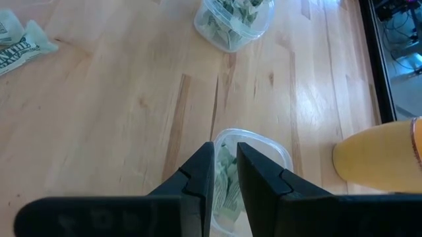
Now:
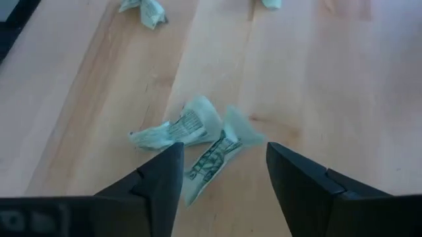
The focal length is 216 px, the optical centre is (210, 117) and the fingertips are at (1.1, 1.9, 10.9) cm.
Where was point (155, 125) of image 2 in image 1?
out of view
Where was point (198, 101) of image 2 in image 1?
[5, 13]
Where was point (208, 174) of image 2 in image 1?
[3, 63]
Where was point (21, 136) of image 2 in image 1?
out of view
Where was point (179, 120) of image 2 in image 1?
out of view
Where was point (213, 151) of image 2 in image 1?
[11, 48]
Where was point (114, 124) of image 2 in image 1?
out of view
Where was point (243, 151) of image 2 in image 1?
[41, 56]
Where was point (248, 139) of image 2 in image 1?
[46, 47]
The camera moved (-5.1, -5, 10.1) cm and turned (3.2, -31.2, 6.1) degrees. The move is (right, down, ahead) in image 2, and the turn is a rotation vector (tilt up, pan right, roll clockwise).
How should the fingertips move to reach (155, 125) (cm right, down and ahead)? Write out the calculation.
Match in image 1: out of view, so can't triangulate
Depth by eye ≈ 14.0 cm
Right of the camera = (x - centre x) · depth / focal length = (155 - 210) · 14.0 / 216 = -3.6 cm
Down from the camera = (y - centre y) · depth / focal length = (125 - 117) · 14.0 / 216 = 0.5 cm
Offset = (right, down, depth) - fingertips = (-3.6, 0.5, 14.0) - (1.1, 1.9, 10.9) = (-4.7, -1.4, 3.1) cm
If I closed now, would that point be between the fingertips? no
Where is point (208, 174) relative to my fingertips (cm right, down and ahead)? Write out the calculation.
Match in image 1: (3, 63)
Lens distortion: small
Corrected for the turn = (3, 63) rotated by (-3.2, 31.2, -6.1) degrees = (160, 99)
Shift in y = 99 - 174 = -75 px
Pixels from centre = 99 - 117 = -18 px
Depth = (focal length · move down - pixels from centre · move ahead) / shift = (216 · (-5) - (-18) · 10.1) / (-75) = (-1080 - (-181.8)) / (-75) = -898.2 / (-75) = 12.0 cm
Right of the camera = (x - centre x) · depth / focal length = (208 - 210) · 12.0 / 216 = -0.1 cm
Down from the camera = (y - centre y) · depth / focal length = (174 - 117) · 12.0 / 216 = 3.2 cm
Offset = (right, down, depth) - fingertips = (-0.1, 3.2, 12.0) - (1.1, 1.9, 10.9) = (-1.2, 1.3, 1.1) cm
If I closed now, would that point be between the fingertips? maybe
